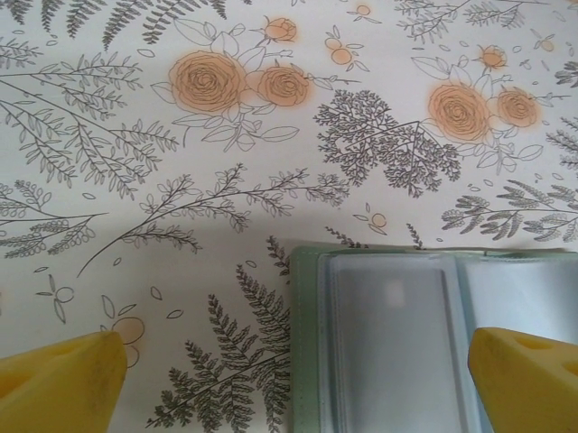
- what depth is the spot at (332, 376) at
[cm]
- Approximately 15.2 centimetres.
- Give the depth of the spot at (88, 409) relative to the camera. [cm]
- Depth: 7.9 centimetres.
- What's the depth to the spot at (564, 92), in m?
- Roughly 0.229 metres.
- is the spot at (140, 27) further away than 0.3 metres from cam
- no
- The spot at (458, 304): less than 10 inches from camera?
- yes
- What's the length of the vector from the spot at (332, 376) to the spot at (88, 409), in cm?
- Somewhere around 10.1 centimetres.
